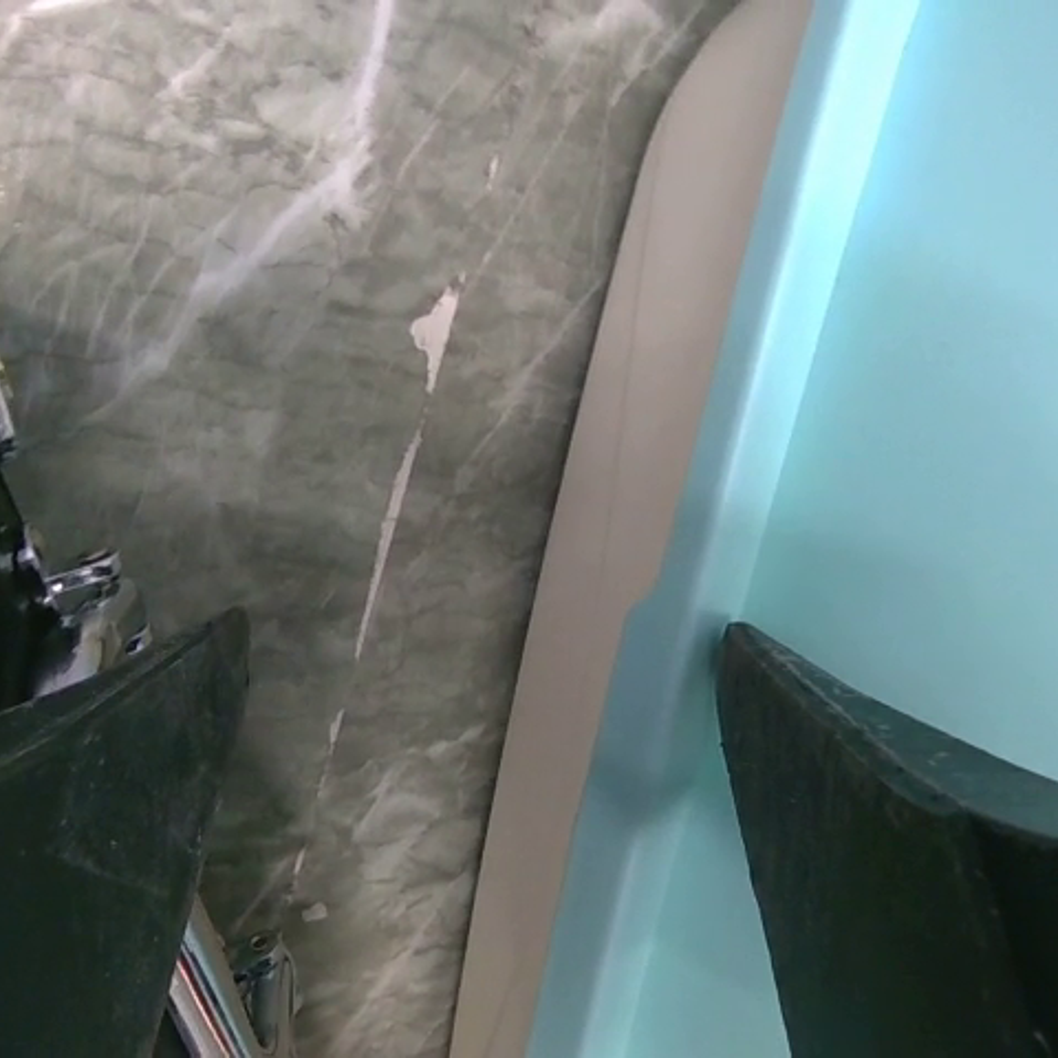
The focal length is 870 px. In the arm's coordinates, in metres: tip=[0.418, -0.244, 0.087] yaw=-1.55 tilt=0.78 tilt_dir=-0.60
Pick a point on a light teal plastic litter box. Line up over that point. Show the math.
Light teal plastic litter box: pixel (953, 479)
Where the gripper would land: (339, 534)
Gap right in the image ≈ 0.054 m
Gap up in the image ≈ 0.031 m
Image right, in the arm's axes = (cos(yaw), sin(yaw)) = (cos(-1.55), sin(-1.55)) = (0.021, -1.000)
Image up, in the arm's axes = (-sin(yaw), cos(yaw)) = (1.000, 0.021)
Move = gap right * image right + gap up * image up = 0.054 * (0.021, -1.000) + 0.031 * (1.000, 0.021) = (0.032, -0.053) m
Target = tip + move = (0.418, -0.244) + (0.032, -0.053) = (0.450, -0.297) m
Length of the move = sqrt(0.032^2 + (-0.053)^2) = 0.062 m
Lined up before moving (within 0.02 m)? 0.062 >= 0.02, so no
